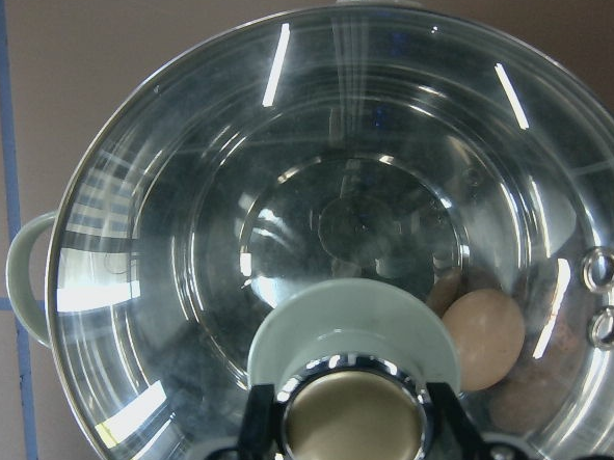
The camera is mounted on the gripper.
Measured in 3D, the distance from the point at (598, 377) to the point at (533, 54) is 13.5cm.
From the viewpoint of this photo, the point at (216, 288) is 27.3cm away.
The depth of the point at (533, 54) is 17.3cm.
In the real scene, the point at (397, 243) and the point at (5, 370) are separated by 32.1cm, point to point.
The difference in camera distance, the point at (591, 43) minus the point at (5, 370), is -9.1cm.
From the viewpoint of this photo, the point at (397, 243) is 27.8cm away.
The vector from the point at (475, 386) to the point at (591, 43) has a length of 21.7cm.
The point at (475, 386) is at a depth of 24.9cm.
